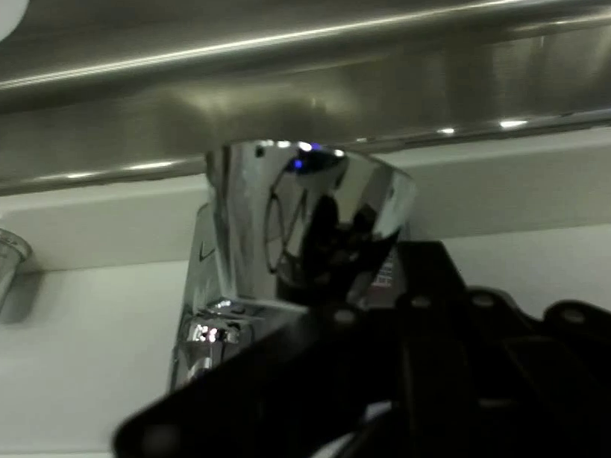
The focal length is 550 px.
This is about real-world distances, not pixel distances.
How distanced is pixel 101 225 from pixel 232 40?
7.13 inches

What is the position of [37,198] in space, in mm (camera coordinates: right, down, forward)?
(-206, -24, 426)

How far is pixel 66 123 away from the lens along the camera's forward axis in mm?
457

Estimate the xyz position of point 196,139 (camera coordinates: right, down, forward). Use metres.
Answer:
(-0.082, -0.068, 0.414)

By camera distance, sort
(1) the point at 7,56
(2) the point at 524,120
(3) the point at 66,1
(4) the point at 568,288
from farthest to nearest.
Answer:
(1) the point at 7,56, (3) the point at 66,1, (4) the point at 568,288, (2) the point at 524,120

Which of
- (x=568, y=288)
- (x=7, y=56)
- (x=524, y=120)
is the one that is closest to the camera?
(x=524, y=120)

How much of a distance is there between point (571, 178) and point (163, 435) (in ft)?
1.158

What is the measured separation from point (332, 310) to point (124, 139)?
35.6cm

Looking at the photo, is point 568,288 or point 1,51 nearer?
point 568,288

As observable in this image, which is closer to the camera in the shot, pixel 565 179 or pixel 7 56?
pixel 565 179

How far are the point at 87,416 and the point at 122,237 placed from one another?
0.140m

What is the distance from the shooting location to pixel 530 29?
38.6 centimetres

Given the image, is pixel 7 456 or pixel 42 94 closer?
pixel 7 456

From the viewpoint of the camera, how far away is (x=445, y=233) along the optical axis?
42.8 cm

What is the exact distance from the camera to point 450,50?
0.396 m

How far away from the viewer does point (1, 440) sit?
0.428 m

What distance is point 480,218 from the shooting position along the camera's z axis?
1.344 feet

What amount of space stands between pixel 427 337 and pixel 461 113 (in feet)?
0.963

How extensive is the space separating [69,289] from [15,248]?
0.056m

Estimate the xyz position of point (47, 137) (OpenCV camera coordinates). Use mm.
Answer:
(-212, -75, 454)

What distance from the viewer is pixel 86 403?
0.428 metres

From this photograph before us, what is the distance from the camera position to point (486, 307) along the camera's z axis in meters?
0.124

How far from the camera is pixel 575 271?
15.66 inches
